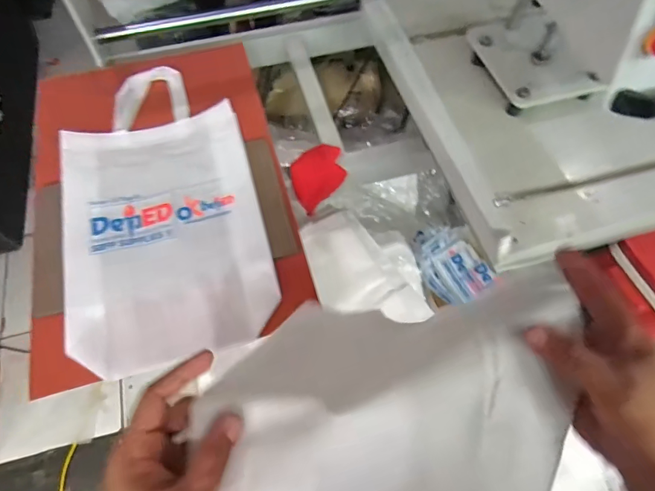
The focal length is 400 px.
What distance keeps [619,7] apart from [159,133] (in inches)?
25.97

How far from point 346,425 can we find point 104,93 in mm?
748

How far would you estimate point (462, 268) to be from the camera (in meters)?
1.027

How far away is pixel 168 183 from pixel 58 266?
0.214 m

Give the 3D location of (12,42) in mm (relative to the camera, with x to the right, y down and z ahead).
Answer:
(-1181, -761, 1434)

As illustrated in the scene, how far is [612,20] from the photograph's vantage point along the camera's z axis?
476 millimetres

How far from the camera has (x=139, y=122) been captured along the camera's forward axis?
0.728 meters

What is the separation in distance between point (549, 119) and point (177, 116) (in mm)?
674

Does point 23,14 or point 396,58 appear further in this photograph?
point 23,14

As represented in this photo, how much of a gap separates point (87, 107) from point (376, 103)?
1133 millimetres

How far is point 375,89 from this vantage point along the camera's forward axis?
156.5 centimetres

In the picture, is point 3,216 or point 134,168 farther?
point 3,216

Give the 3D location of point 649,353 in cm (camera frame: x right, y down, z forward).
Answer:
(21.3, 7.2, 28.0)

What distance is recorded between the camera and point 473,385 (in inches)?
11.43

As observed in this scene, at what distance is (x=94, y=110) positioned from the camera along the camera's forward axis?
2.323 ft

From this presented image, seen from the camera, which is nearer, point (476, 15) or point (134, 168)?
point (134, 168)

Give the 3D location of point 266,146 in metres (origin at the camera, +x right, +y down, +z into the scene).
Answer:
(-0.105, -0.169, 0.677)

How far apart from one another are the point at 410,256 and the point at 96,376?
725mm

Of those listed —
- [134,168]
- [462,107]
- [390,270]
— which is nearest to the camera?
[134,168]

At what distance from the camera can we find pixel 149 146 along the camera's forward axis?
26.62 inches

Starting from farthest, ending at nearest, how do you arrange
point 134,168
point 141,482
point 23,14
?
1. point 23,14
2. point 134,168
3. point 141,482

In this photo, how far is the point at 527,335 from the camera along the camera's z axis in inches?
11.77

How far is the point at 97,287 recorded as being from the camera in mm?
559
